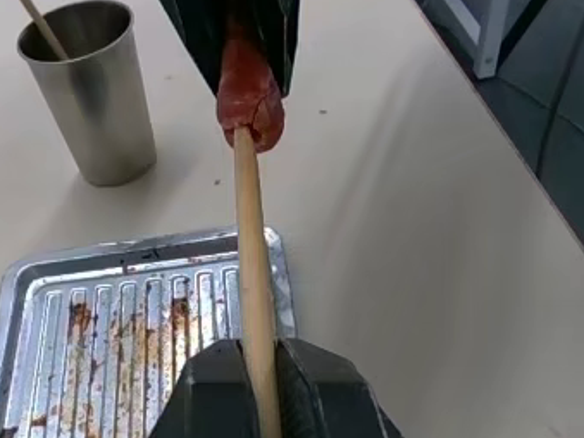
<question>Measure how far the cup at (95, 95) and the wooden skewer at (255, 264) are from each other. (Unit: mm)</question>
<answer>257 millimetres</answer>
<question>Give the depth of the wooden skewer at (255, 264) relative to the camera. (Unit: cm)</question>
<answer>11.4 centimetres</answer>
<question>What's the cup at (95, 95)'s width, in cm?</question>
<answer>5.0 centimetres</answer>
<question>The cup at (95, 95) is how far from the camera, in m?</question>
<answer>0.341 metres</answer>
